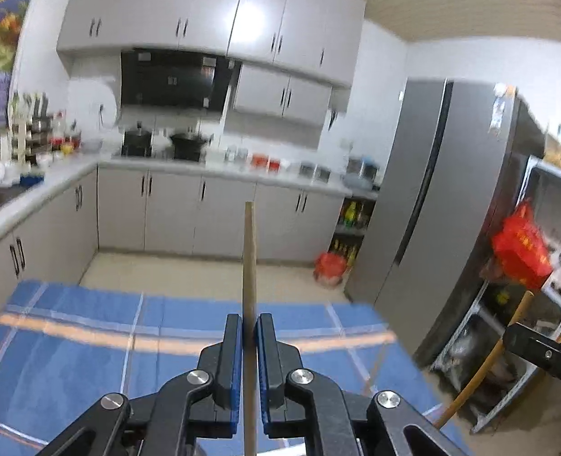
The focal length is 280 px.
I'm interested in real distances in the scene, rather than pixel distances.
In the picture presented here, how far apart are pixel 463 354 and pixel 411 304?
20.49 inches

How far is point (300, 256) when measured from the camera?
8.125 feet

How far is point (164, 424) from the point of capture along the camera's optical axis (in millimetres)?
51

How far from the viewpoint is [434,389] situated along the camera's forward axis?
1.37 metres

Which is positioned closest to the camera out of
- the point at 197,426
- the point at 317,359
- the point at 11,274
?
the point at 197,426

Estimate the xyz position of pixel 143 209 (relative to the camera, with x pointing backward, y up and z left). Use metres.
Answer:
(-1.909, 0.152, 1.024)

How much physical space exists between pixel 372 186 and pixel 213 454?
2.55 m

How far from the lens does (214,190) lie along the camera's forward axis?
6.635ft

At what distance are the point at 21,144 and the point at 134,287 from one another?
49.73 inches

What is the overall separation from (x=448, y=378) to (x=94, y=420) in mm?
2100

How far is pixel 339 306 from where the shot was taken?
2.082 feet

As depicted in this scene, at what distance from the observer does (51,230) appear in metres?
1.03

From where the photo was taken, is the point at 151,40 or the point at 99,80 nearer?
the point at 151,40

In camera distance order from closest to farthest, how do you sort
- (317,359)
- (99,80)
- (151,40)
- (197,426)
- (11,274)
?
(197,426)
(317,359)
(11,274)
(151,40)
(99,80)

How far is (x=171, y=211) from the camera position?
1986mm

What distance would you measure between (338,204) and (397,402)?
2.38 m

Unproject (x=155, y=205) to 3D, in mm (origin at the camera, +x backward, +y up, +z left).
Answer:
(-1929, 183, 924)

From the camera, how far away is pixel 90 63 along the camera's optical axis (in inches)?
68.00

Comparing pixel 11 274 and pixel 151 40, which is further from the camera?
pixel 151 40

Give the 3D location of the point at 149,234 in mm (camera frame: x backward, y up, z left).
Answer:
(-2003, -36, 1013)

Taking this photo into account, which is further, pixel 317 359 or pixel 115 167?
pixel 115 167

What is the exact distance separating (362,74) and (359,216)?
4.932 ft

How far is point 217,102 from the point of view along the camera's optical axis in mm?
2143
